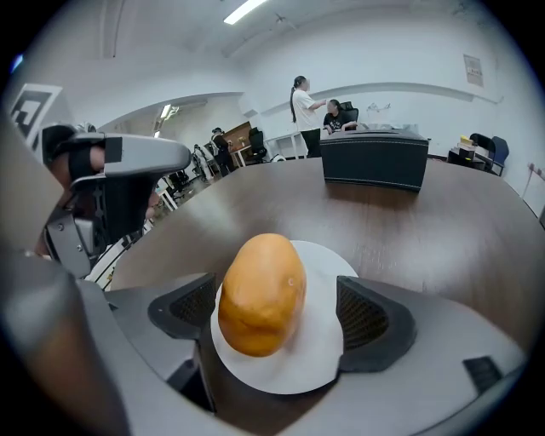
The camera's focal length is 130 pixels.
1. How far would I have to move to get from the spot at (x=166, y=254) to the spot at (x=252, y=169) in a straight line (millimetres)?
It's about 527 millimetres.
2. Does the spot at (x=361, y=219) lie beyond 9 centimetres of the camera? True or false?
true
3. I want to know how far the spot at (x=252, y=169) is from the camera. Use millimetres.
It's roughly 643 millimetres from the lens.
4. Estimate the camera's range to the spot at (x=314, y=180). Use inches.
The depth is 12.7 inches.
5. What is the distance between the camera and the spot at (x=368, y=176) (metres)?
It's roughly 0.223 metres from the lens.
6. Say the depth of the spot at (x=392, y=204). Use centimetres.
It's about 17.0 centimetres away.
